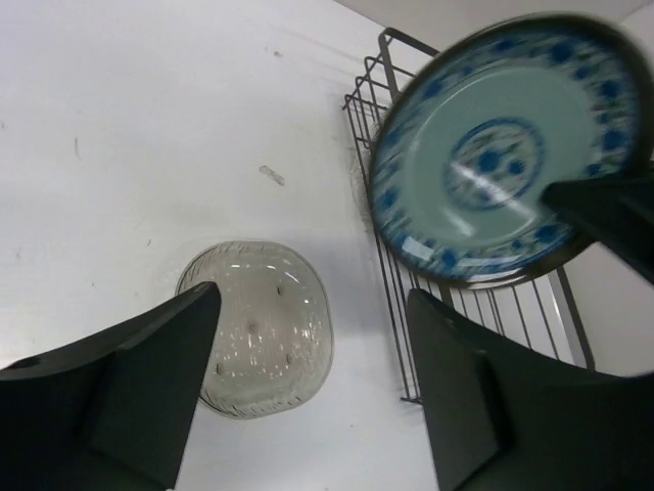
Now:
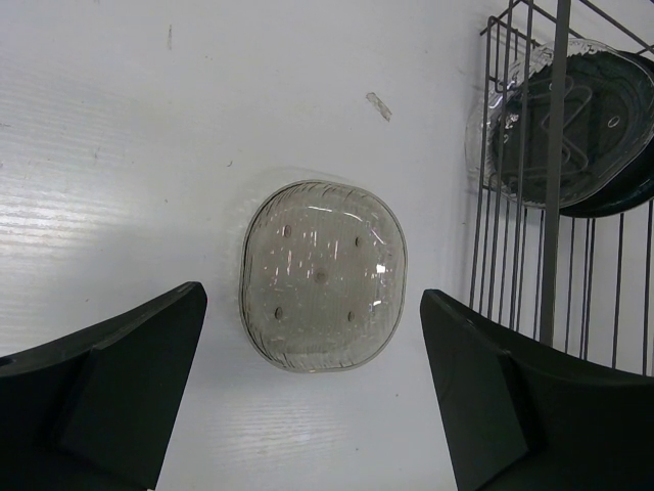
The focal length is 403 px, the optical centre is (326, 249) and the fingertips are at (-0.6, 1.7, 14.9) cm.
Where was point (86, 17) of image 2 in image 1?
out of view
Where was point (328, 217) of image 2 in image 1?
[248, 272]
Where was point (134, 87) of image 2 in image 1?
[48, 191]
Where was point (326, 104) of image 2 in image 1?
[226, 180]
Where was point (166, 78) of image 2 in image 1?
[77, 180]
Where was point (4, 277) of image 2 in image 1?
out of view
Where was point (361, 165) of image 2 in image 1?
[267, 223]
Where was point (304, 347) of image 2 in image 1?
[251, 396]
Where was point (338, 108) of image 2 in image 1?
[238, 182]
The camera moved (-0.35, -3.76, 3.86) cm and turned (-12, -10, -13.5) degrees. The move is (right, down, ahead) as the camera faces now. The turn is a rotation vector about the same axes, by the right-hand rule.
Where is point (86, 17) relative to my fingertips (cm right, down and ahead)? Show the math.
Match in image 1: out of view, so can't triangulate
Depth by eye ≈ 24.2 cm
Right of the camera ≈ -14.7 cm
Down from the camera ≈ -14.1 cm
From the fingertips = (right, down, depth) - fingertips = (-14.7, -14.1, 24.2) - (-0.6, 1.7, 14.9) = (-14.1, -15.8, 9.3) cm
Between the fingers? no
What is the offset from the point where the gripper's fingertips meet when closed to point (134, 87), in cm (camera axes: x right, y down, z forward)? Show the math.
Match in image 1: (48, 191)
Lens distortion: small
Corrected for the turn = (48, 191) rotated by (12, 10, 13.5) degrees = (156, 56)
Shift in y = 56 - 87 = -31 px
Pixels from centre = 56 - 249 = -193 px
Depth = (focal length · move down - pixels from centre · move ahead) / shift = (403 · (-3.76) - (-193) · 3.86) / (-31) = (-1515.28 - (-744.98)) / (-31) = -770.3 / (-31) = 24.8 cm
Right of the camera ≈ -12.0 cm
Down from the camera ≈ -10.1 cm
From the fingertips = (right, down, depth) - fingertips = (-12.0, -10.1, 24.8) - (-0.6, 1.7, 14.9) = (-11.4, -11.8, 9.9) cm
Between the fingers? no
